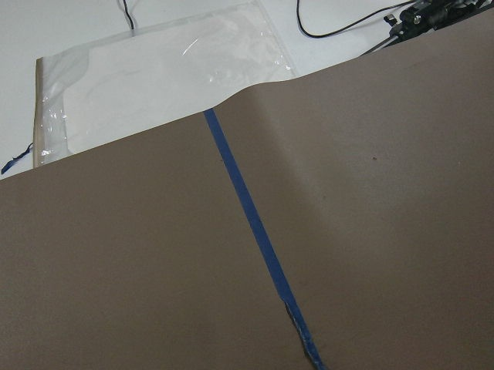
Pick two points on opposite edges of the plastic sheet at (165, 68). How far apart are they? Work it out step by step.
Physical size ~ 37.3 cm
Opposite edges: (35, 113), (272, 33)
Size in the image = sqrt((272 - 35)**2 + (113 - 33)**2) = 250 px
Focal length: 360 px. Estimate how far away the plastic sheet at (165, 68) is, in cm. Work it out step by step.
Depth = focal length * physical size / size in the image = 360 * 37.3 / 250 = 53.7 cm
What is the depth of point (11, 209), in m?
0.33
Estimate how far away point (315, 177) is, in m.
0.32
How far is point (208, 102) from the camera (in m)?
0.51
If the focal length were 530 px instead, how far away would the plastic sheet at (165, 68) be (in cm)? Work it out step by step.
Depth = focal length * physical size / size in the image = 530 * 37.3 / 250 = 79.1 cm
